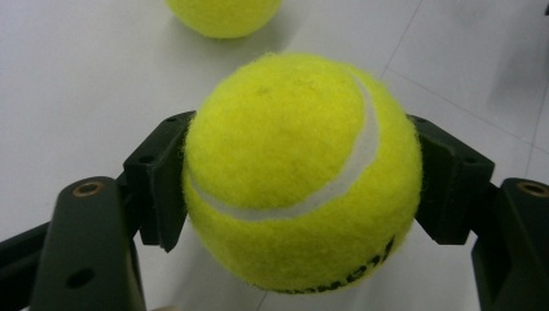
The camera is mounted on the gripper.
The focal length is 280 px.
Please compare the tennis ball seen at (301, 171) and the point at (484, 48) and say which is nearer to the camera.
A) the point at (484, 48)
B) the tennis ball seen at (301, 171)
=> B
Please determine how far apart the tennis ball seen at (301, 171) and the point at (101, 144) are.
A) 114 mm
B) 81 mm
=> A
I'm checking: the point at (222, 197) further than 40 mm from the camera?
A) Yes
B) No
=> A
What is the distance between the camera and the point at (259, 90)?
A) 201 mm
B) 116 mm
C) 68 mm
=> C
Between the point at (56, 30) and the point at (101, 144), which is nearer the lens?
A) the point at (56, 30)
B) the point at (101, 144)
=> B
